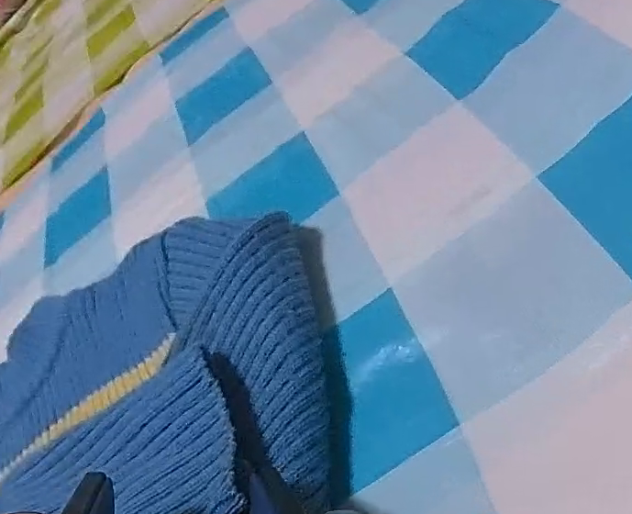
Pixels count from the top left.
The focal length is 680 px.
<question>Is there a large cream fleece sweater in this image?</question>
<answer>no</answer>
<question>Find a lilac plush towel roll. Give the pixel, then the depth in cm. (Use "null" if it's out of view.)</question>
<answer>null</answer>
<question>How much is the distance from the sweater at pixel [141, 442] to the spot at pixel [600, 393]? No need to be exact. (Use "null" if it's out of view.)</question>
<answer>about 12 centimetres</answer>
